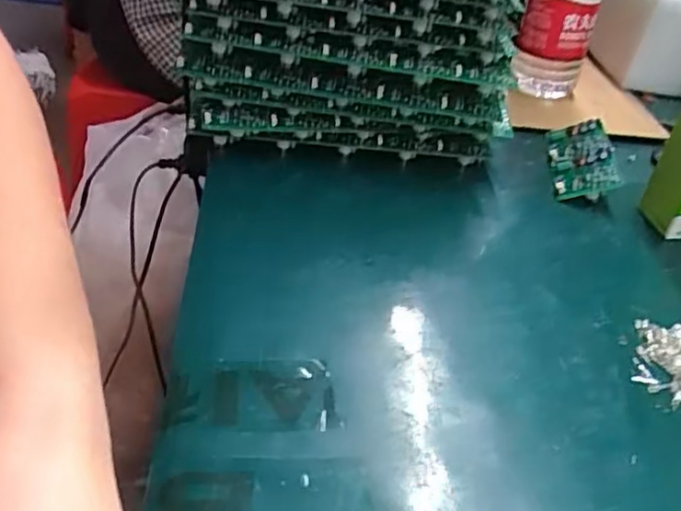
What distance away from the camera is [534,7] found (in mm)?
559

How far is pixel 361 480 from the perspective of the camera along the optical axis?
28.1 centimetres

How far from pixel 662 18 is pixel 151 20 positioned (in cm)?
84.3

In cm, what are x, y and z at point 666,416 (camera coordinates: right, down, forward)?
(16.1, 8.0, 32.3)

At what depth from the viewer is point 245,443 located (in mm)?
288

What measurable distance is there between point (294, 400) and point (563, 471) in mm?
126

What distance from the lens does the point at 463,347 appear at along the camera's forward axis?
34.7cm

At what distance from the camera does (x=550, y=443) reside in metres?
0.303

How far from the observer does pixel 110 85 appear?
4.114ft

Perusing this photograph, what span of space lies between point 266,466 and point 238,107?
27.6 cm

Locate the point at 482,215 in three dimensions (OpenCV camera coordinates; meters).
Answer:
(0.099, -0.028, 0.454)

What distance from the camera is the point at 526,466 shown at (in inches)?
11.50

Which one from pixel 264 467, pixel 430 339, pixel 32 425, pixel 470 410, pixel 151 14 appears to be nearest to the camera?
pixel 32 425

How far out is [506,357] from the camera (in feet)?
1.122

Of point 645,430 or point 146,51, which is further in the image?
point 146,51

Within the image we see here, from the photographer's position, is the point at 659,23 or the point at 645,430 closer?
the point at 645,430

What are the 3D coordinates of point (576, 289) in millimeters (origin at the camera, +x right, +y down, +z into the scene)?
(142, 21, 395)

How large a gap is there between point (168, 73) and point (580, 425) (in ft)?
3.342

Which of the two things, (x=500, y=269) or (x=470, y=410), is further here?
(x=500, y=269)

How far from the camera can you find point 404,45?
1.498 feet

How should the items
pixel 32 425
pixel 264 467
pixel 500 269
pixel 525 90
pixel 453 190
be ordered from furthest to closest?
1. pixel 525 90
2. pixel 453 190
3. pixel 500 269
4. pixel 264 467
5. pixel 32 425

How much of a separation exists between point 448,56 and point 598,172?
0.454 feet

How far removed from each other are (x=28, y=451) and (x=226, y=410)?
178 mm
